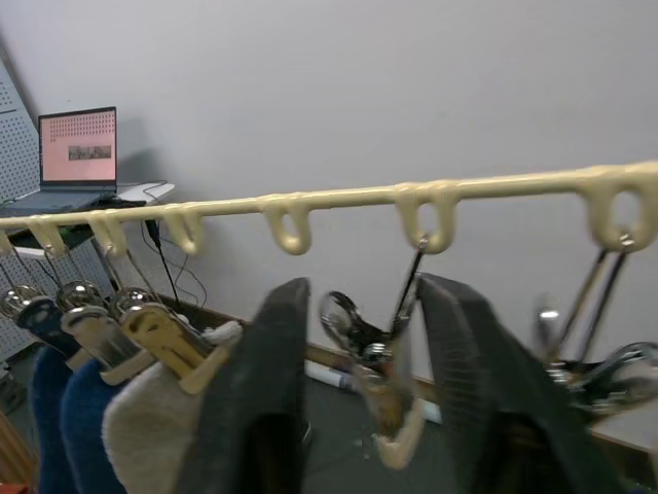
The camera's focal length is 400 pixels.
more distant: the surface at (414, 19) or the surface at (297, 207): the surface at (414, 19)
the surface at (87, 124) z-depth: 108.7 cm
the surface at (134, 201) camera depth: 97.4 cm
distance to the surface at (133, 382) minus distance to the surface at (301, 217): 3.4 cm
